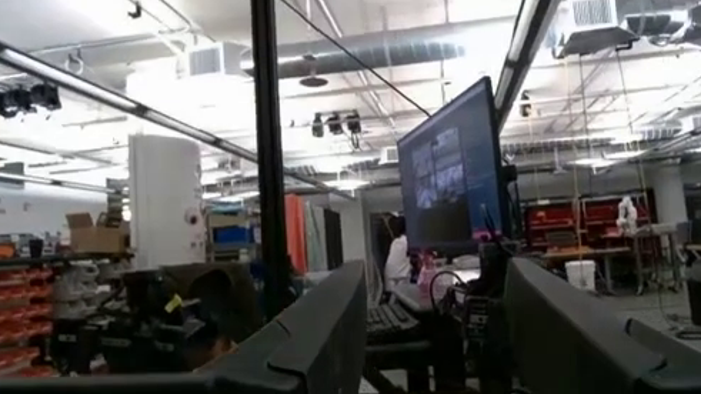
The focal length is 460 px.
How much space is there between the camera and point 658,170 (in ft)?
15.143

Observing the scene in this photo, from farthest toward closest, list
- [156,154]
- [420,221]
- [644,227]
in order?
[644,227] → [156,154] → [420,221]

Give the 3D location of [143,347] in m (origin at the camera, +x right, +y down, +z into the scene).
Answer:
(-0.374, 0.274, 0.867)

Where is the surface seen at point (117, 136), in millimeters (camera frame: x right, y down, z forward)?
(-2197, -575, 4591)

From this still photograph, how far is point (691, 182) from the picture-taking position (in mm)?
4542

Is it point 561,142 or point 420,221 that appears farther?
point 561,142

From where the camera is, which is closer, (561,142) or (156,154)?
(156,154)

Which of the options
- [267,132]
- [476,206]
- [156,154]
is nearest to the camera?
[267,132]

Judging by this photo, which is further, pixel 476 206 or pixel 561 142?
pixel 561 142

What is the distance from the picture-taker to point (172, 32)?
3.102m

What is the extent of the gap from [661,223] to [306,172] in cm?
372.4

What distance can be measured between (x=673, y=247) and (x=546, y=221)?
1365 millimetres

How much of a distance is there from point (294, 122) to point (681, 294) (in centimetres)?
430.9

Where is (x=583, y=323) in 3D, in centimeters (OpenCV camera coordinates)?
(3.3, 1.8, 6.3)

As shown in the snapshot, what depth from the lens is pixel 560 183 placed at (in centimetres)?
469.1

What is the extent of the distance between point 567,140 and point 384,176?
1.958 metres

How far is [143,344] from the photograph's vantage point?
869mm

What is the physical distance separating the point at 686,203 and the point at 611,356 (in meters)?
5.675

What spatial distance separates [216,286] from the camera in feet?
5.633

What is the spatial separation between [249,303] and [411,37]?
1.880 m

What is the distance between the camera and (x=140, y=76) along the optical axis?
3419 millimetres

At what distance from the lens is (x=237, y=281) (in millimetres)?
1756

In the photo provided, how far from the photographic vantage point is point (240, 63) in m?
3.070
